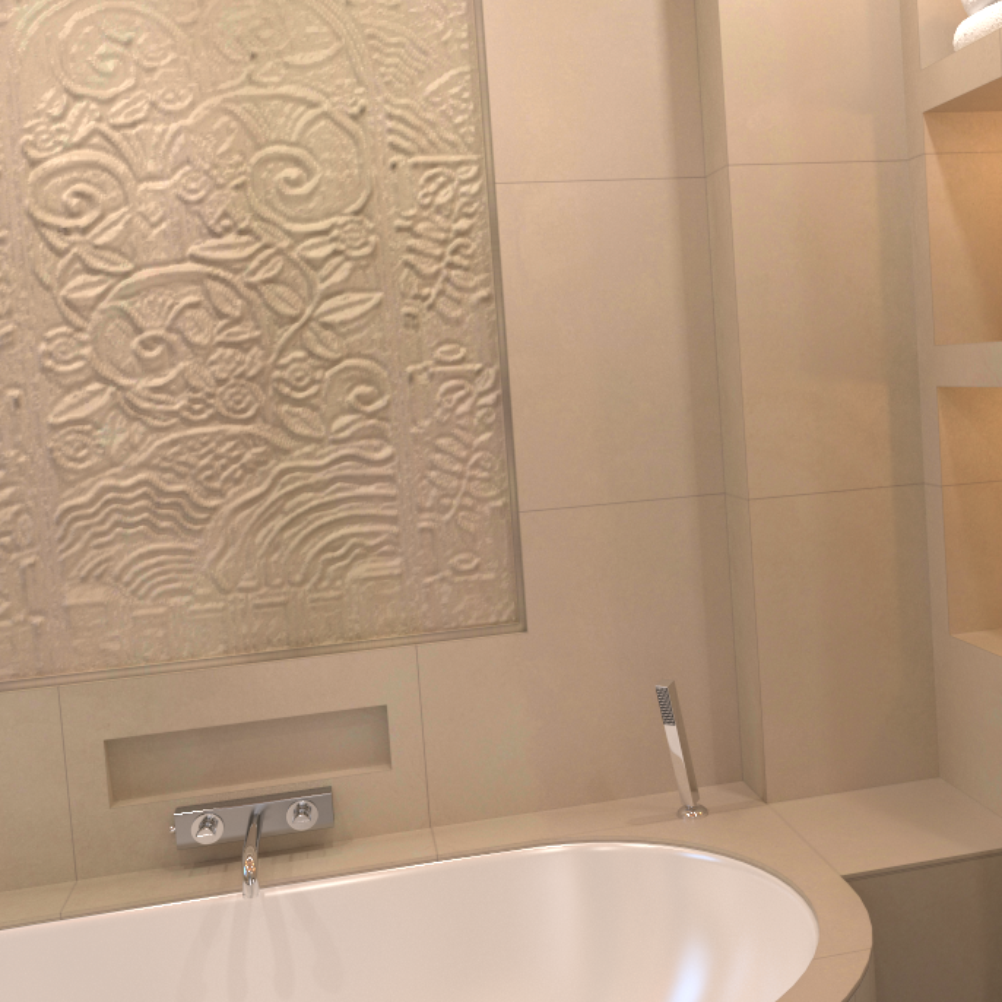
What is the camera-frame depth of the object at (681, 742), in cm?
247.3
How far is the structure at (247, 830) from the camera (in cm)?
231.8
